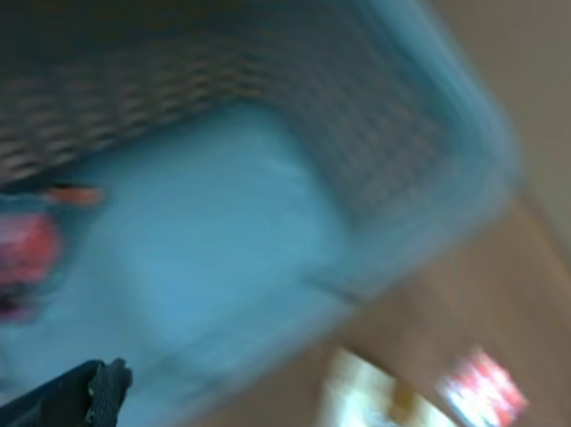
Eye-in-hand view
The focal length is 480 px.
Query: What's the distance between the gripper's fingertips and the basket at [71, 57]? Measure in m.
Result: The basket at [71, 57] is 0.416 metres away.
